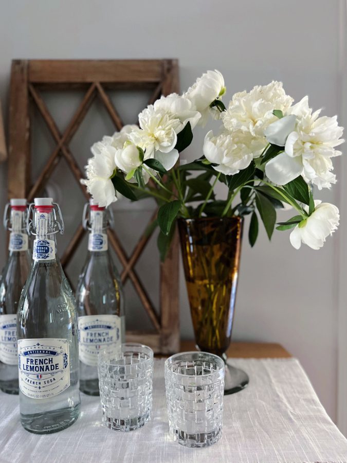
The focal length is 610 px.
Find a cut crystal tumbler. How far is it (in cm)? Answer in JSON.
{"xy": [195, 397], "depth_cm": 77.7}
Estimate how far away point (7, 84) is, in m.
1.14
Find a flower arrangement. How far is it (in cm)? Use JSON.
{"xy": [232, 157], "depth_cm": 78.0}
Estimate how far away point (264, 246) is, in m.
1.15
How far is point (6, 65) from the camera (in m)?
1.15
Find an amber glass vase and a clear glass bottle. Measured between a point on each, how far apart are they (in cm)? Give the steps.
Amber glass vase: at (214, 284), depth ~ 93.2 cm
Clear glass bottle: at (48, 332), depth ~ 83.3 cm
Gap in the image plane ~ 23.9 cm
Depth gap = 93.2 - 83.3 = 9.9 cm
Total distance = sqrt(gap in the image plane**2 + depth gap**2) = sqrt(23.9**2 + 9.9**2) = 25.9 cm
